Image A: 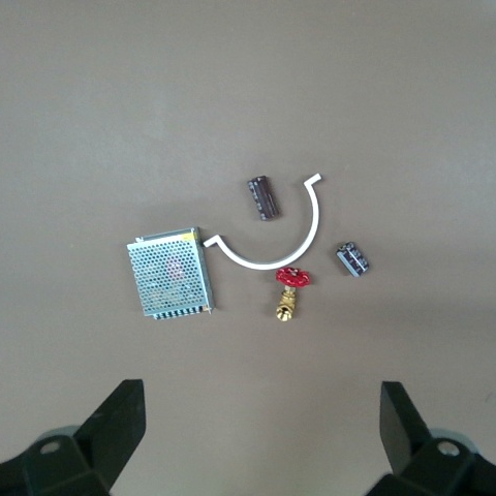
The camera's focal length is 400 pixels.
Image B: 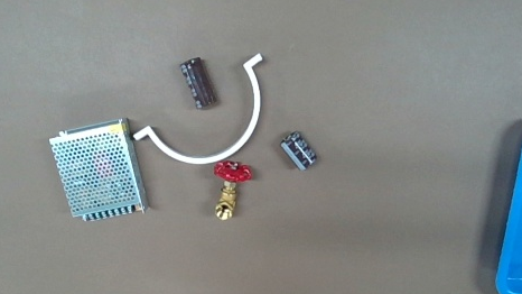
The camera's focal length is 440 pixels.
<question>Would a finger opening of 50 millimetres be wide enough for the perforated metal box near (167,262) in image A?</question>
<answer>No.</answer>
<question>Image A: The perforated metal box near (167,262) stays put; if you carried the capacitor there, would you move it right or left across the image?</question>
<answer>left</answer>
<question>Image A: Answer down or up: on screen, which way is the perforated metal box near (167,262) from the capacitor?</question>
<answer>down</answer>
